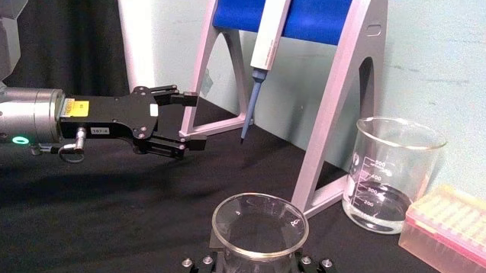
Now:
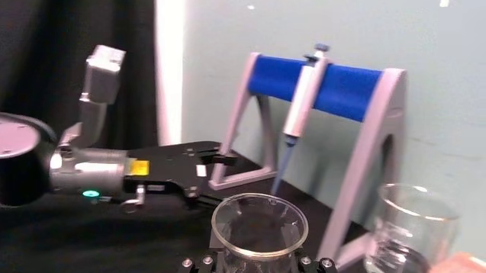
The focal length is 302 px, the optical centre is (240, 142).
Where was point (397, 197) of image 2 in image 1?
[377, 132]
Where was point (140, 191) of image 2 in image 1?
[79, 134]
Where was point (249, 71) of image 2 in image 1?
[215, 3]
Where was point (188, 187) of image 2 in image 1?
[137, 128]
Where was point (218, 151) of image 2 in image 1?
[176, 89]
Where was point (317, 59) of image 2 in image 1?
out of view
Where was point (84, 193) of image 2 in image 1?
[13, 140]
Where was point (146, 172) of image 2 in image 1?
[86, 113]
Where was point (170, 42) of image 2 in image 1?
out of view
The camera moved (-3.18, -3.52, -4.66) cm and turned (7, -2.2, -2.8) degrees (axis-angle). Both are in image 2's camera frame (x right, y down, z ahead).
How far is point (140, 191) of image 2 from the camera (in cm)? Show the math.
Same point in image 1: (79, 134)
Lens distortion: small
Without the rotation = (79, 134) rotated by (-7, 2.2, 2.8) degrees = (93, 163)
Disparity in x = 93 - 140 = -47 px
Pixels from centre = 93 - 240 = -147 px
Depth = (focal length * move right - pixels from centre * move ahead) / disparity = (302 * (-3.18) - (-147) * (-4.66)) / (-47) = (-960.36 - 685.02) / (-47) = -1645.38 / (-47) = 35.0 cm
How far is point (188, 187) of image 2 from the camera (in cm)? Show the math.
Same point in image 1: (137, 128)
Lens distortion: small
Without the rotation = (137, 128) rotated by (-7, 2.2, 2.8) degrees = (150, 160)
Disparity in x = 150 - 188 = -38 px
Pixels from centre = 150 - 240 = -90 px
Depth = (focal length * move right - pixels from centre * move ahead) / disparity = (302 * (-3.18) - (-90) * (-4.66)) / (-38) = (-960.36 - 419.4) / (-38) = -1379.76 / (-38) = 36.3 cm
